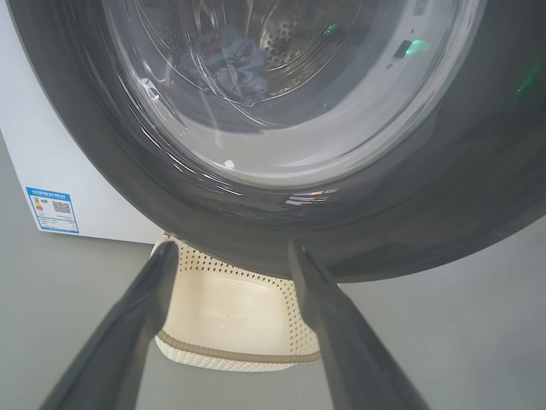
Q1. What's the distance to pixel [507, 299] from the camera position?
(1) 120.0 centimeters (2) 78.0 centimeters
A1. 2

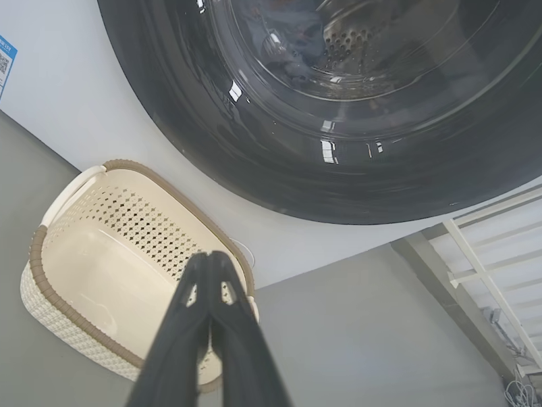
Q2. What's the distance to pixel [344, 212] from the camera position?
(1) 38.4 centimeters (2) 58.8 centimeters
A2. 1

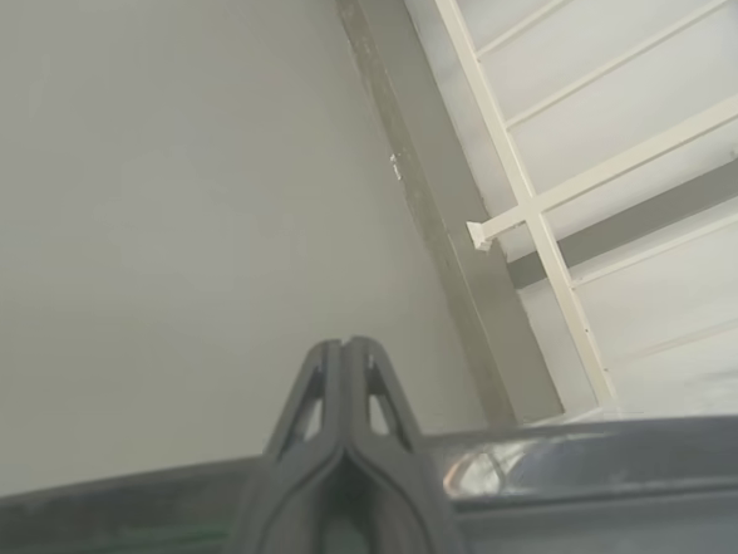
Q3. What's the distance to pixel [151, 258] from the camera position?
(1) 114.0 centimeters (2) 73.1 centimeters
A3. 2

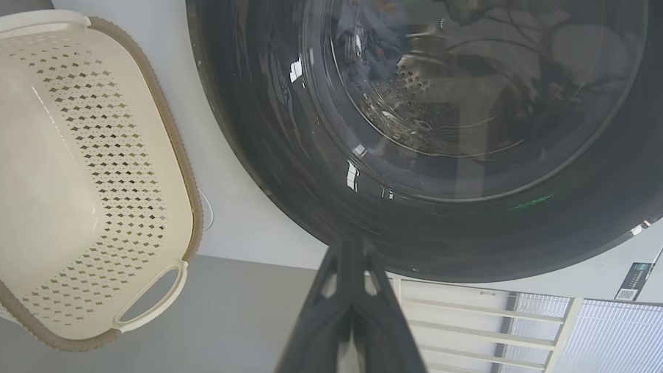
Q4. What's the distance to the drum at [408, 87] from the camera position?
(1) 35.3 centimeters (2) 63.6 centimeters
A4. 1

